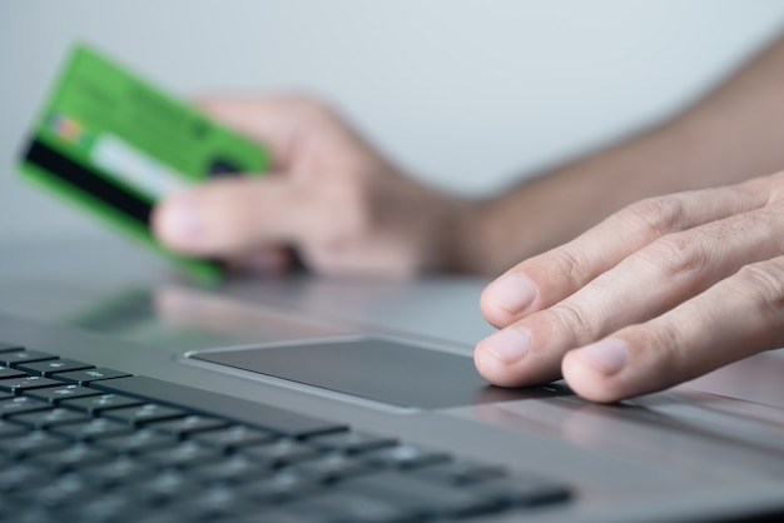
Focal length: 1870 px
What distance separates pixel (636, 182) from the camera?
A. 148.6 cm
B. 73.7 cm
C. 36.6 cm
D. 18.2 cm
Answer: B.
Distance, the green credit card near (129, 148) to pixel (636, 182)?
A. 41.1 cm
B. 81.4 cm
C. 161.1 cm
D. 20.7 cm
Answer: D.
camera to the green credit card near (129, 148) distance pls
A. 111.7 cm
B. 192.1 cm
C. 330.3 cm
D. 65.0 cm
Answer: D.
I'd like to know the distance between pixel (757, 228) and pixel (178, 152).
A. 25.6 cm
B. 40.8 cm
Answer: A.
